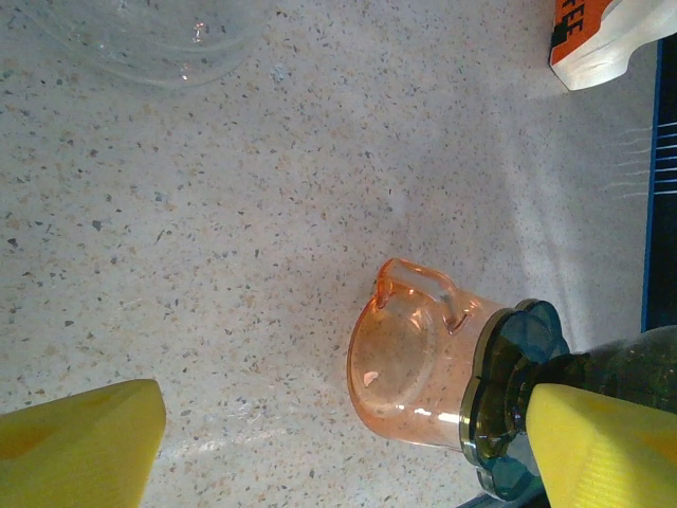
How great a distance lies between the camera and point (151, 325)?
0.590 ft

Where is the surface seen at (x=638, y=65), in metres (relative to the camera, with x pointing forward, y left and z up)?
(0.578, -0.425, 0.267)

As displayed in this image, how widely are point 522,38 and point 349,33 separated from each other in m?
0.214

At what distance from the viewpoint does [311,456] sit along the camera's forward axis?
0.236m

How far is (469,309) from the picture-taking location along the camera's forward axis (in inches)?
8.03

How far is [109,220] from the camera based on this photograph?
0.553 feet

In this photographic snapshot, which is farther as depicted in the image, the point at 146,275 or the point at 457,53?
the point at 457,53

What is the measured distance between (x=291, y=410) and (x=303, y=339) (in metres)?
0.039

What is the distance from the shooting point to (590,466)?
0.071 metres

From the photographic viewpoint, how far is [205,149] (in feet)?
0.633

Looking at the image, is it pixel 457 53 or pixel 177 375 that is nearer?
pixel 177 375

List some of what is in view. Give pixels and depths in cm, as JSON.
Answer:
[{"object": "dripper", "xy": [526, 373], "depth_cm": 19.3}]

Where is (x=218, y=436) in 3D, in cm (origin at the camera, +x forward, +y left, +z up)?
(20.0, 5.9, -9.0)

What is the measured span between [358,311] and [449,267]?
0.095 meters

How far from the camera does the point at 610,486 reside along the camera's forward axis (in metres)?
0.066

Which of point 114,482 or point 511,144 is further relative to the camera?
point 511,144

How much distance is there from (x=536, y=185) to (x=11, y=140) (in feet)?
1.310

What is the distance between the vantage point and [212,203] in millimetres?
196
